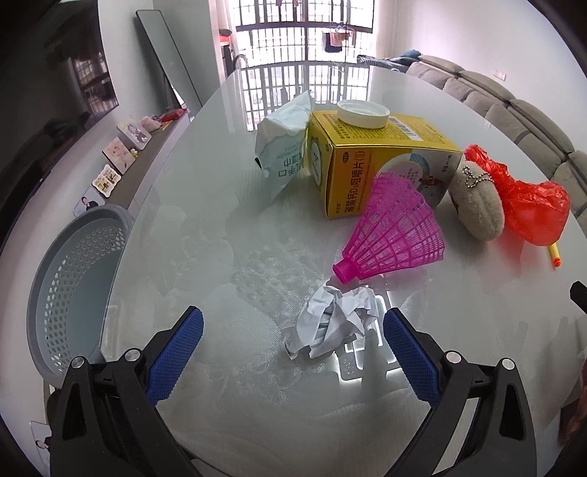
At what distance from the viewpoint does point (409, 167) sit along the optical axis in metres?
0.145

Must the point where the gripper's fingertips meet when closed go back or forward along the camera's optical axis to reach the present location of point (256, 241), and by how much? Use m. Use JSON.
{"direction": "forward", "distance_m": 0.039}

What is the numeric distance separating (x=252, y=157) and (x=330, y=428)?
0.259 m

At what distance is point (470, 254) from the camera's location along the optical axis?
0.516 feet

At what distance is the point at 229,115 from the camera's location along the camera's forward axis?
0.336m

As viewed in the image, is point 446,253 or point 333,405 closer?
point 333,405

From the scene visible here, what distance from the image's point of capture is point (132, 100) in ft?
3.373

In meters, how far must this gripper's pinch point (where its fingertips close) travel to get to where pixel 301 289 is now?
0.017

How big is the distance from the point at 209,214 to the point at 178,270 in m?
0.059

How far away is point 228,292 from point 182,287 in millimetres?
37

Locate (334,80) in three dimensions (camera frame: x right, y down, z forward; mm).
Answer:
(113, -463, 498)

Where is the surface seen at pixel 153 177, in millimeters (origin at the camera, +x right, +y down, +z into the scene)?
(-754, -369, 1003)

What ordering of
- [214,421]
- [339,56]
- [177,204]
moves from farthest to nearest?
[339,56]
[177,204]
[214,421]

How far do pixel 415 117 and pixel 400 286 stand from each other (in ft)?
0.535

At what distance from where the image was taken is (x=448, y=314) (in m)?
0.129

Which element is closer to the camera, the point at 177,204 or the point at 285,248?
the point at 285,248

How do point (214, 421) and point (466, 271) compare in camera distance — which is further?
point (466, 271)

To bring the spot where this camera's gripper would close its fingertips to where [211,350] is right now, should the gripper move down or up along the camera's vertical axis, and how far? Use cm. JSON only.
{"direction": "down", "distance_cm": 3.0}

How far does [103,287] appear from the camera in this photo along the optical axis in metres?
0.311

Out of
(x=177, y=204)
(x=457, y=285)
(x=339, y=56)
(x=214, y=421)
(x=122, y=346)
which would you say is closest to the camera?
(x=214, y=421)

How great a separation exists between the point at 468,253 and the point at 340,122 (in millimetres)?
159

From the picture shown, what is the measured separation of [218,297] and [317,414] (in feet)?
0.319

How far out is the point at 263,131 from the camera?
0.464 ft

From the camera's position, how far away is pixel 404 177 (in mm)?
153

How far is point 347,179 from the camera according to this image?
14.8cm

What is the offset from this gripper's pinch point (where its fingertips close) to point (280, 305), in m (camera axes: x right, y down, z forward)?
(-0.008, 0.003, 0.009)

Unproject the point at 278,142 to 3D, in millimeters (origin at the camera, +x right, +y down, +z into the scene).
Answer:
(-11, -75, 150)
